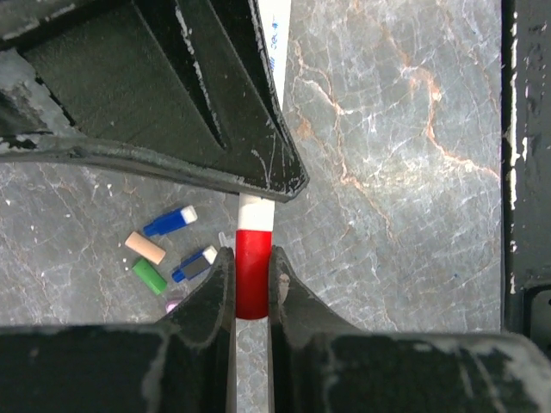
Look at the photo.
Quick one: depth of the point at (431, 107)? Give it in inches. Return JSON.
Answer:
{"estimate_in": 10.3}
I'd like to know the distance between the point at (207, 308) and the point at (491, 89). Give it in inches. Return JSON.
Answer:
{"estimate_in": 10.1}
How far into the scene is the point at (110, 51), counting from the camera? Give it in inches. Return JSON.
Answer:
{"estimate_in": 3.1}
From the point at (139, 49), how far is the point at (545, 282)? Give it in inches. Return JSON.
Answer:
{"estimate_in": 13.0}
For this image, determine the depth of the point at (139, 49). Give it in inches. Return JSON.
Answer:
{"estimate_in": 3.3}
